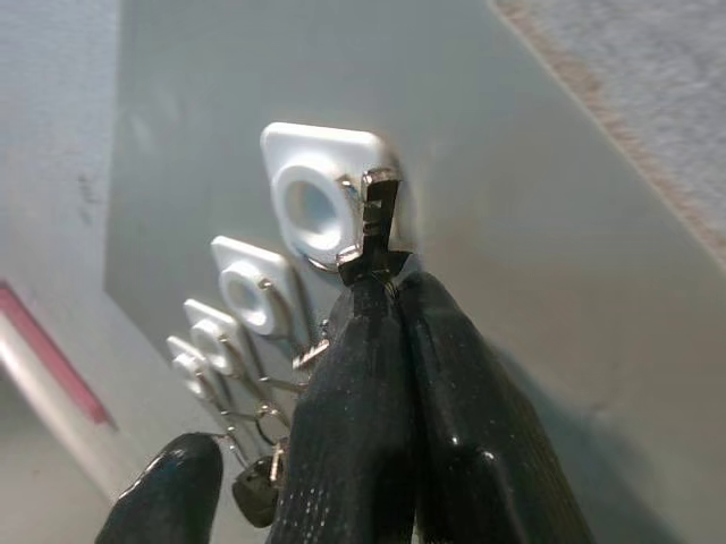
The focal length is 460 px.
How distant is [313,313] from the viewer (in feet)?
0.524

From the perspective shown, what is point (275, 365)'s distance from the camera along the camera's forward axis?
7.92 inches

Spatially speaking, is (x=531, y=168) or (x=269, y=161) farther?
(x=269, y=161)

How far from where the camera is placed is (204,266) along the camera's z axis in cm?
19.2

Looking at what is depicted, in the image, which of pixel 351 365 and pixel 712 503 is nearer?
pixel 351 365

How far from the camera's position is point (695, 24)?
0.206 ft

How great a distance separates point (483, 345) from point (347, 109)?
2.46 inches

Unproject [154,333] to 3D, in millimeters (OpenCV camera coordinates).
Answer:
(-130, 43, 286)

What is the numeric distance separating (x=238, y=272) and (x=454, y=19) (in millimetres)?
112

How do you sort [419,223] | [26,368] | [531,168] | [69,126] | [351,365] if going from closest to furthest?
[351,365] → [531,168] → [419,223] → [69,126] → [26,368]

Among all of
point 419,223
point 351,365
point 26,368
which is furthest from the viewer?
point 26,368

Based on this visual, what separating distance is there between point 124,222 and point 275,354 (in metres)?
0.112

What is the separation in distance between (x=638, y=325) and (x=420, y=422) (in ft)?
0.164

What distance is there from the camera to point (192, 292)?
216 mm

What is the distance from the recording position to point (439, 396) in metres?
0.062

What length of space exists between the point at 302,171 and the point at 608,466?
0.334ft

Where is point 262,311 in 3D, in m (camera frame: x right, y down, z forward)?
(-0.037, 0.017, 0.171)

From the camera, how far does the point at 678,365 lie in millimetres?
84

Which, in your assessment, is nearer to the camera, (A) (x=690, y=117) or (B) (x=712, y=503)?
(A) (x=690, y=117)

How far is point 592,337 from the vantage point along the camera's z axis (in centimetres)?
9.2

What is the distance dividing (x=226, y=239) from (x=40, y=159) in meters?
0.187

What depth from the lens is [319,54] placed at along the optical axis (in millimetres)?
104

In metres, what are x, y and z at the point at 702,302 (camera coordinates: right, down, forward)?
(0.058, 0.006, 0.077)
